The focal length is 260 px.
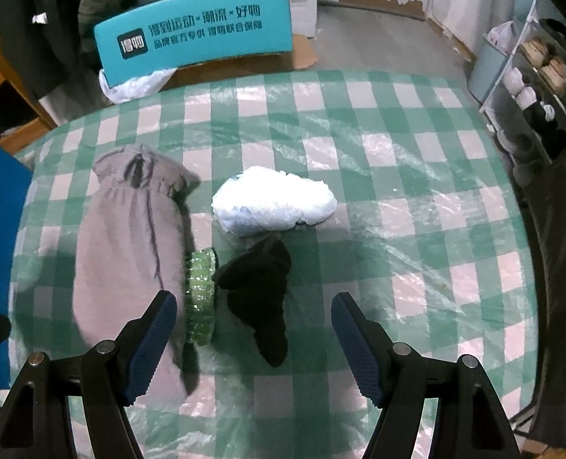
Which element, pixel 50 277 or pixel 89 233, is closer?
pixel 89 233

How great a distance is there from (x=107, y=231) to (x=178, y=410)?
152mm

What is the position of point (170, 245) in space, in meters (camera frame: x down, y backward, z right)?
(0.012, -0.177, -0.082)

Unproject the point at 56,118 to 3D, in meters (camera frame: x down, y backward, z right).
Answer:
(-0.337, -0.490, -0.656)

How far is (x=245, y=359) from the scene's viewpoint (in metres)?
0.178

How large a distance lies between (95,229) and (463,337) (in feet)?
1.047

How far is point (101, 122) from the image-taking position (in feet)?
0.805

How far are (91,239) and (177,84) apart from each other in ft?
1.210

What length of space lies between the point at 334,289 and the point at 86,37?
0.552m

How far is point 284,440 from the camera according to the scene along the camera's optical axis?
142 millimetres

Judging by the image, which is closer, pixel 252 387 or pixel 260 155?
pixel 252 387

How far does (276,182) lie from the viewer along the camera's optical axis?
189 mm

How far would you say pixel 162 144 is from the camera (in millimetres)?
241

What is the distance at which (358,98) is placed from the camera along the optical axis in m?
0.247

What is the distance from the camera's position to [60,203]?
21.5 centimetres

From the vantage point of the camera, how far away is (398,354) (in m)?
0.072

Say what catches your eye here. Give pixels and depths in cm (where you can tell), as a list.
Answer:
- green beaded ring (201, 294)
- black sock (260, 294): 16.7 cm
- shoe rack (537, 85)

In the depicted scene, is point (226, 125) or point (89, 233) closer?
point (89, 233)
